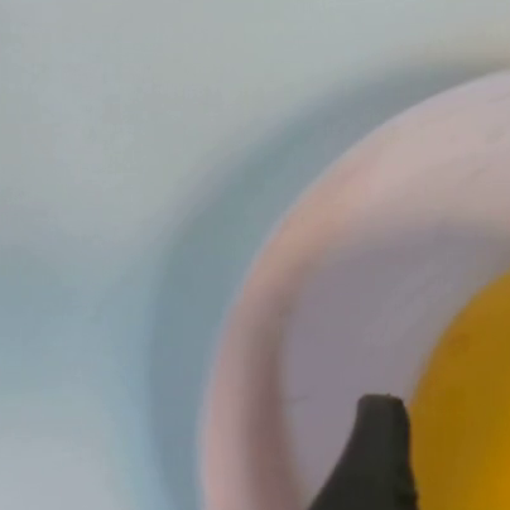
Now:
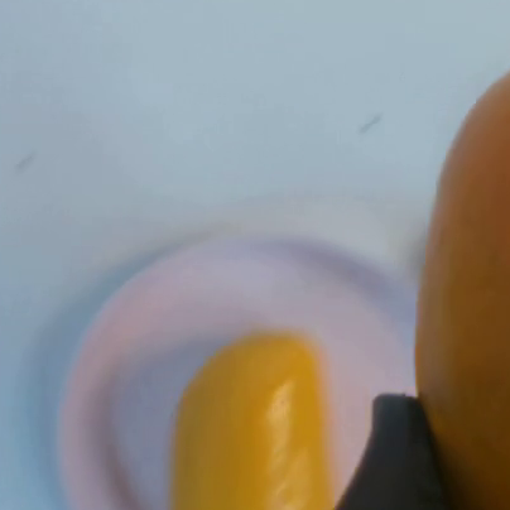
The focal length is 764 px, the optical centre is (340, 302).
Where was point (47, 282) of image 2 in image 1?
[247, 77]
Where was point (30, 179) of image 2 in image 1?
out of view
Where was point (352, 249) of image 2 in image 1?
out of view
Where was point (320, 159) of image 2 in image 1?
out of view
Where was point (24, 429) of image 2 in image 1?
[158, 289]
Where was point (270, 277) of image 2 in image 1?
out of view
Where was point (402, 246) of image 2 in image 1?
out of view
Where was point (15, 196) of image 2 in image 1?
out of view
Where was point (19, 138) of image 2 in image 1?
out of view
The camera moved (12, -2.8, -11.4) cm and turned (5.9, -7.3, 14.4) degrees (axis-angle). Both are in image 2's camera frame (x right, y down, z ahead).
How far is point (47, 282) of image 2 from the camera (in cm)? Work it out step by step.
Same point in image 1: (247, 77)
Lens distortion: small
Corrected for the turn = (247, 77) rotated by (-5.9, 7.3, -14.4) degrees = (303, 179)
Parallax in x = 303 − 47 = 256 px
Pixels from centre = 303 − 340 = -37 px
Depth = (focal length × move right − pixels from centre × move ahead) ÷ parallax = (764 × 12 − (-37) × (-11.4)) ÷ 256 = (9168 − 421.8) ÷ 256 = 8746.2 ÷ 256 = 34.2 cm
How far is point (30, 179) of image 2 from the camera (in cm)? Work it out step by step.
Same point in image 1: out of view, so can't triangulate
Depth by eye ≈ 34.6 cm
